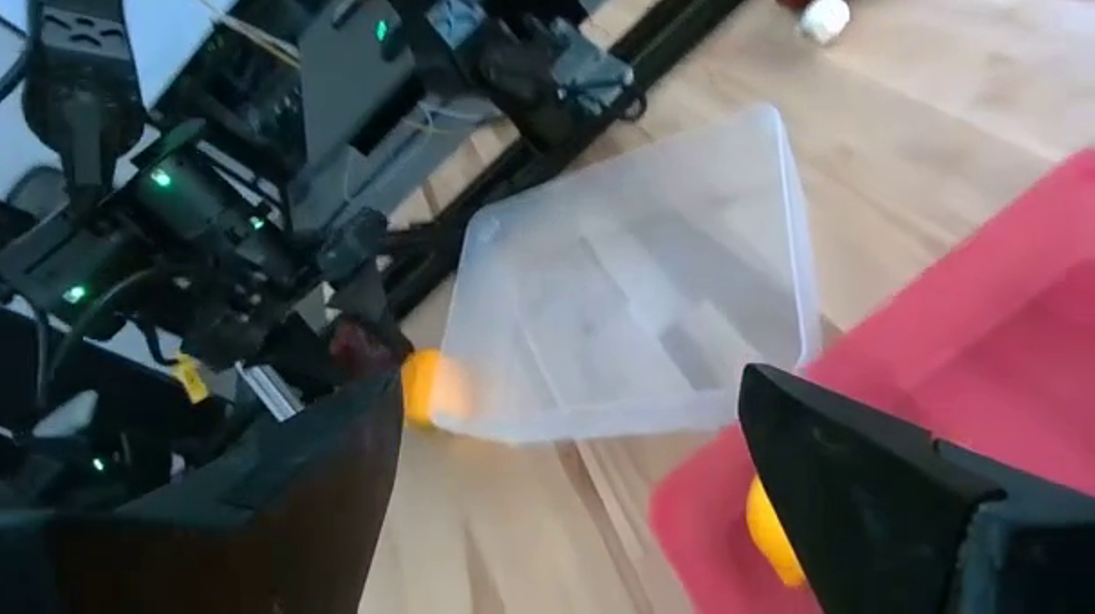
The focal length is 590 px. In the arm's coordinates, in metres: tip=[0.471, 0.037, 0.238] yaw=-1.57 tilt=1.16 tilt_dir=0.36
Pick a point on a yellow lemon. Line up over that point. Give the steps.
Yellow lemon: at (763, 540)
Spot straight below the gripper: (897, 602)
Error right in the picture ~ -0.038 m
Error up in the picture ~ 0.023 m
Picture right, in the arm's axes = (cos(yaw), sin(yaw)) = (cos(-1.57), sin(-1.57)) = (0.001, -1.000)
Picture up, in the arm's axes = (-sin(yaw), cos(yaw)) = (1.000, 0.001)
Move = error right * picture right + error up * picture up = -0.038 * (0.001, -1.000) + 0.023 * (1.000, 0.001) = (0.023, 0.038) m
Goal = tip + move = (0.471, 0.037) + (0.023, 0.038) = (0.494, 0.075) m
Length of the move = sqrt(0.023**2 + 0.038**2) = 0.044 m
Lined up before moving (within 0.02 m)? 0.044 >= 0.02, so no
